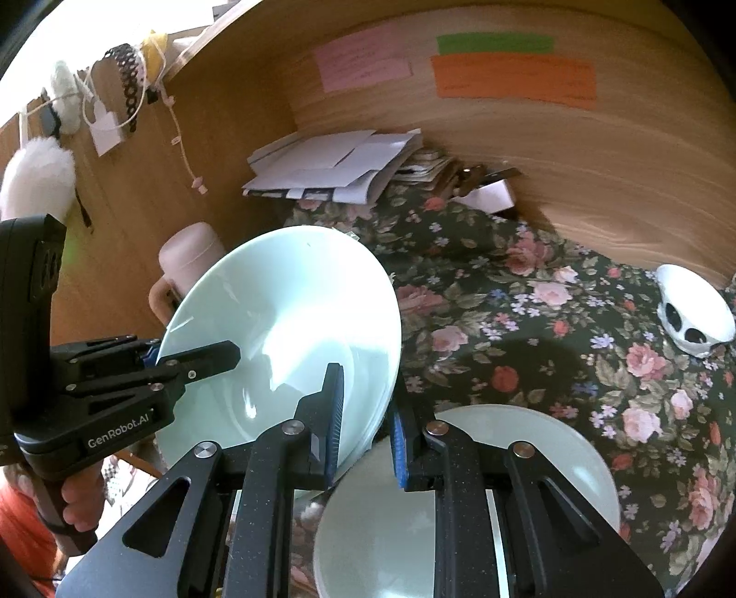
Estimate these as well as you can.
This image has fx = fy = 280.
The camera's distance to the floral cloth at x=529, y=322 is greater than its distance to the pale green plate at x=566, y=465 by 5 inches.
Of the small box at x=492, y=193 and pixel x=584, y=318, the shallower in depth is pixel x=584, y=318.
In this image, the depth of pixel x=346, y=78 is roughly 13 inches.
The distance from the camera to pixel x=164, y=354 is 6 inches.
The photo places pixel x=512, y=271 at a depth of 12 inches.
